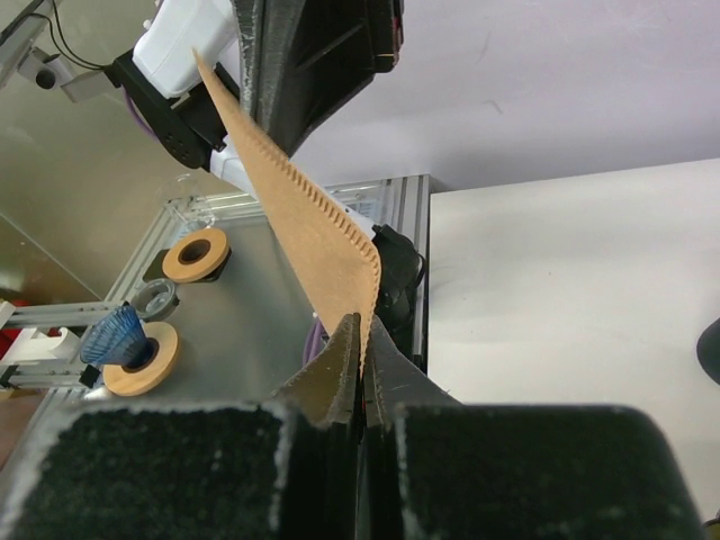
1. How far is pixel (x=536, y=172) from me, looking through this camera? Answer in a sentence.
The camera is separated from pixel (x=536, y=172) by 30 inches.
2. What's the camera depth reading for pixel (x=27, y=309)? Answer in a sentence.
Along the camera's viewing axis, pixel (x=27, y=309) is 33 inches out.
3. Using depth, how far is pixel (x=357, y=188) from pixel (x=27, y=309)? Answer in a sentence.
Between pixel (x=357, y=188) and pixel (x=27, y=309), the distance is 27 inches.
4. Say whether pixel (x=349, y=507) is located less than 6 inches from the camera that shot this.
Yes.
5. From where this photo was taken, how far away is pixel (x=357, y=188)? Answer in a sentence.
Measured from the camera, pixel (x=357, y=188) is 33 inches away.
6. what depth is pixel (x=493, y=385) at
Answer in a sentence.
From the lens, pixel (x=493, y=385) is about 20 inches away.
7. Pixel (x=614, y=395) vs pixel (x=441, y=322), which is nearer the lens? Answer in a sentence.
In this photo, of pixel (x=614, y=395) and pixel (x=441, y=322), the one closer to the camera is pixel (x=614, y=395).
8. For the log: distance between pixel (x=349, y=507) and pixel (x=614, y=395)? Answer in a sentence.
Between pixel (x=349, y=507) and pixel (x=614, y=395), the distance is 20 inches.
